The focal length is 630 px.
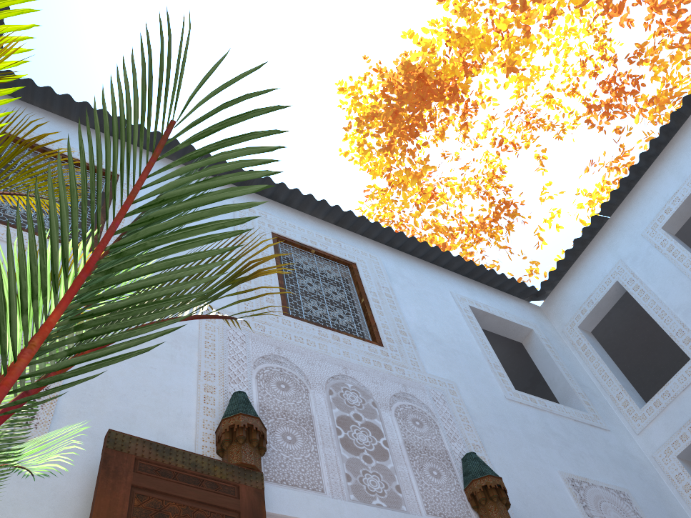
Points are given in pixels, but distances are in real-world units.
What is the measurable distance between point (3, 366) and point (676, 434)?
13.8 ft

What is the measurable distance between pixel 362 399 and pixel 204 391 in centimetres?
86

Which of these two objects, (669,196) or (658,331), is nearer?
(669,196)

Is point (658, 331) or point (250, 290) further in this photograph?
point (658, 331)

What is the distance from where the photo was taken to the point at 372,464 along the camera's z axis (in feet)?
8.76

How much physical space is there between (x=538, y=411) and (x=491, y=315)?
114 centimetres

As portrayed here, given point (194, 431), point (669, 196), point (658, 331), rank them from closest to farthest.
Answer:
point (194, 431)
point (669, 196)
point (658, 331)

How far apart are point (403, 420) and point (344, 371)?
0.40 meters

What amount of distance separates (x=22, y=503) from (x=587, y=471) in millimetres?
3003

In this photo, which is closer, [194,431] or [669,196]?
[194,431]

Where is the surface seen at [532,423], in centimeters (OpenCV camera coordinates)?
(114, 99, 371)

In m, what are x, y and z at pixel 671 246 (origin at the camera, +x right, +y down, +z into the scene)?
(2.33, -0.08, 4.57)

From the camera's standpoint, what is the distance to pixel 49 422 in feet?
6.77

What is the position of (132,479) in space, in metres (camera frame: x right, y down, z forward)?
(-0.67, 0.69, 1.88)

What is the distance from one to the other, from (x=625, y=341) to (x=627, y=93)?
5.79 meters

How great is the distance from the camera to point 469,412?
136 inches

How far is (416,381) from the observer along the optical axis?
346cm

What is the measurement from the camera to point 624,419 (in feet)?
14.3

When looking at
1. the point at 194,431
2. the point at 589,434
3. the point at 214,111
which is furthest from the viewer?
the point at 589,434

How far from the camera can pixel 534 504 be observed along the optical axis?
2.99 metres

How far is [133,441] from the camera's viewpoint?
2.01 metres

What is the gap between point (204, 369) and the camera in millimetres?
2686

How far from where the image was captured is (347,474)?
254cm
